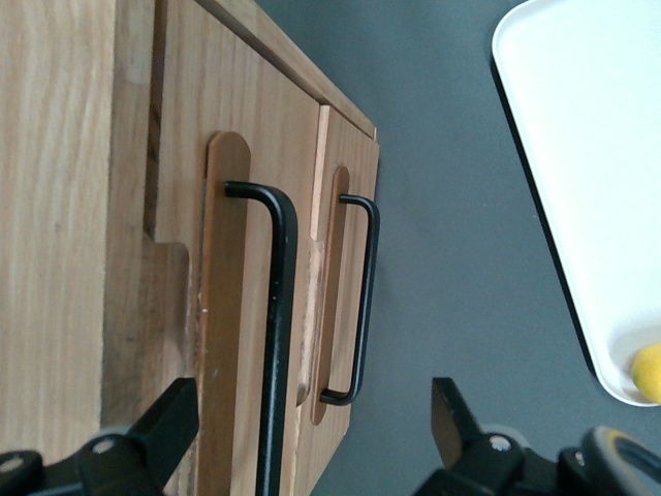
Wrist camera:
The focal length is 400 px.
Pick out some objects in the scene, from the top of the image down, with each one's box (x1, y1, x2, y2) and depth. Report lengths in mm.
1. white tray: [493, 0, 661, 406], 357 mm
2. wooden cabinet: [0, 0, 378, 495], 126 mm

